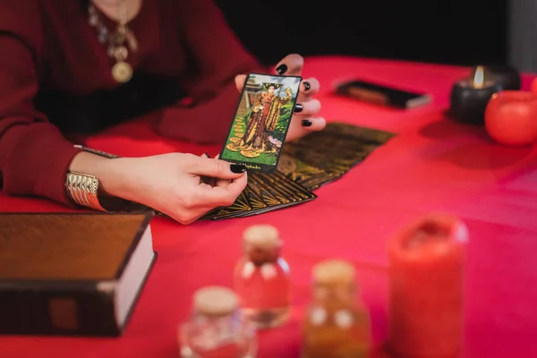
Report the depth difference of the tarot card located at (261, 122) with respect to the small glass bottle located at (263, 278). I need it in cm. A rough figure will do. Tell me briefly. Close to 26 cm.
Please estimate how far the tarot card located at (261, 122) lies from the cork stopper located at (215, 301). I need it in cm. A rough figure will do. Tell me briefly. Roughly 38 cm in a straight line.
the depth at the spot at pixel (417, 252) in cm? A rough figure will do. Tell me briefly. Close to 83 cm.
